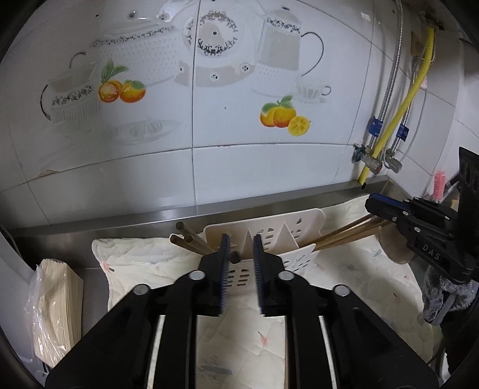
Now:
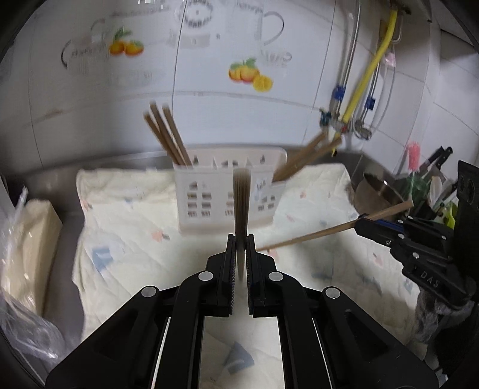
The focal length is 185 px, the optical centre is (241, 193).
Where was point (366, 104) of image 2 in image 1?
[398, 133]
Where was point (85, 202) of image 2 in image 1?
[105, 264]
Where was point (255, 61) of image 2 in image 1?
[291, 98]
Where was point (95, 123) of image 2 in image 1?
[100, 185]
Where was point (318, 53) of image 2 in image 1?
[357, 82]
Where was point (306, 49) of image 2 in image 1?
[345, 79]
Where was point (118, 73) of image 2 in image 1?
[116, 126]
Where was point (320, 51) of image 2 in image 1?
[359, 79]
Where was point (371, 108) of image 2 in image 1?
[404, 139]
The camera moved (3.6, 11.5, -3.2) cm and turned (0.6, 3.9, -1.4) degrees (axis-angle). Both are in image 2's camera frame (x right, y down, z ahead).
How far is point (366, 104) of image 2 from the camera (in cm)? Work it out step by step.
In image 1: (398, 133)
Lens distortion: too large to triangulate
Depth ~ 40.5 cm
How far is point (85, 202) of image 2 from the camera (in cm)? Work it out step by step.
In image 1: (105, 264)
Lens distortion: too large to triangulate
Depth ~ 27.5 cm
